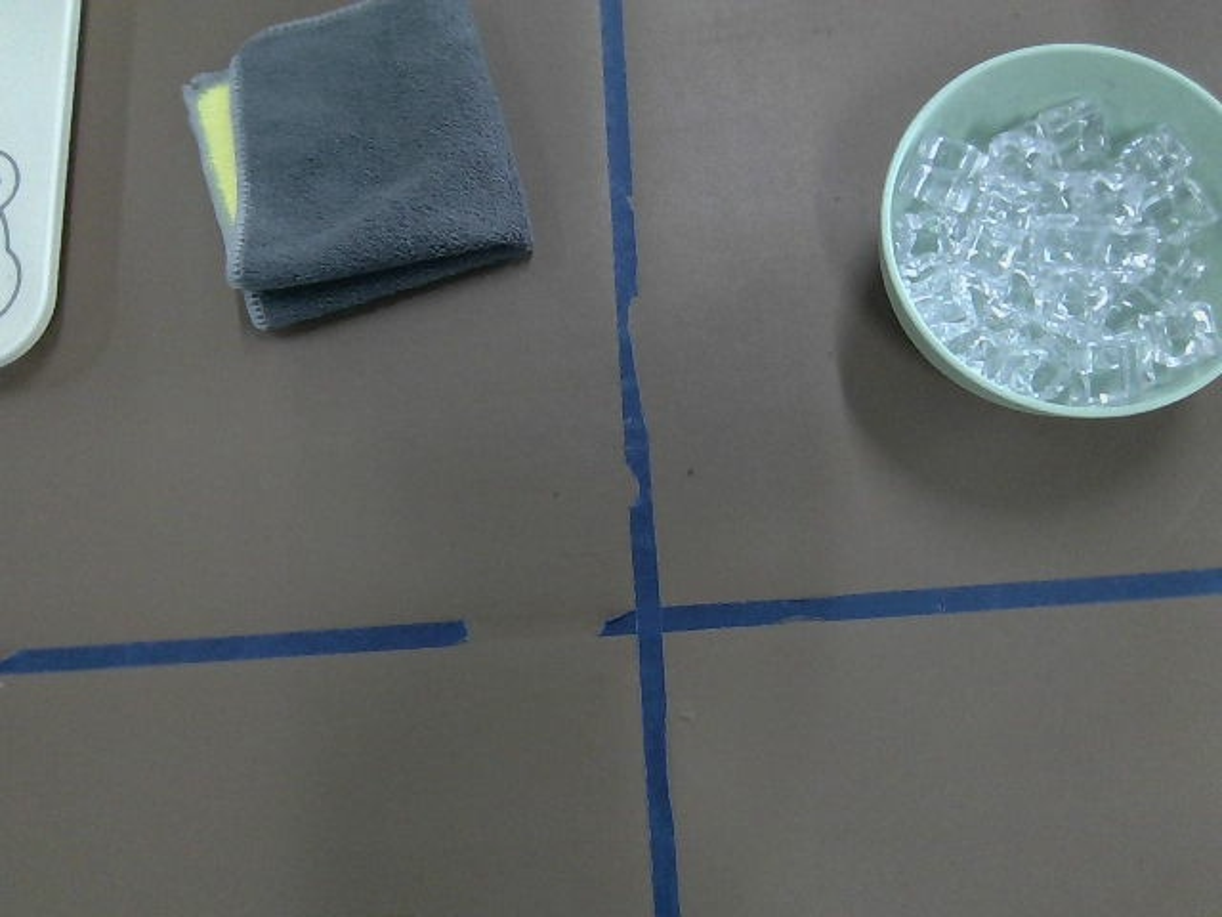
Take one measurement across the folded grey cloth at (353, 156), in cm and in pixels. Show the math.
Real size ≈ 12.7 cm
Edges: (213, 197), (501, 115)
Size in pixels = sqrt((501 - 213)^2 + (197 - 115)^2) = 299 px
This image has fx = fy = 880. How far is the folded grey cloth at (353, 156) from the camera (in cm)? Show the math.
Distance = focal length * real size / size in pixels = 880 * 12.7 / 299 = 37.4 cm
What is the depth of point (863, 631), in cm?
34.2
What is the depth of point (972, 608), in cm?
34.1
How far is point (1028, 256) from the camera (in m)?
0.329
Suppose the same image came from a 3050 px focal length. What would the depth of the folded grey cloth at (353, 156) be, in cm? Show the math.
Distance = focal length * real size / size in pixels = 3050 * 12.7 / 299 = 129.5 cm
